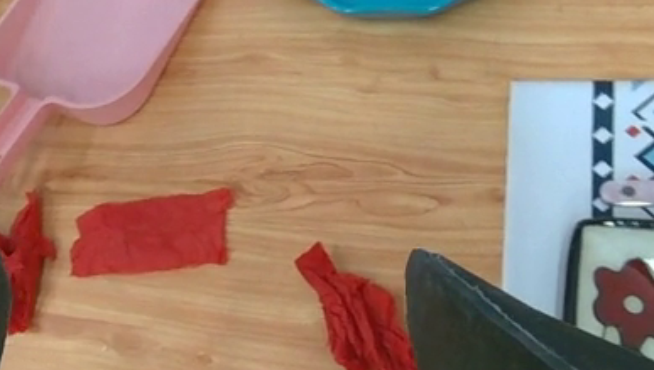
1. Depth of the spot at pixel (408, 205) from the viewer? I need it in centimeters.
41.2 cm
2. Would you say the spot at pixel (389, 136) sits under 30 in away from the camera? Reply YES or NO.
YES
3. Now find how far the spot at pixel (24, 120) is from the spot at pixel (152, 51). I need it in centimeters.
9.8 cm
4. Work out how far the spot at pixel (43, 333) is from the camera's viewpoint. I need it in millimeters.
426 mm
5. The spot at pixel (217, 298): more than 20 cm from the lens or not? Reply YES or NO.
YES
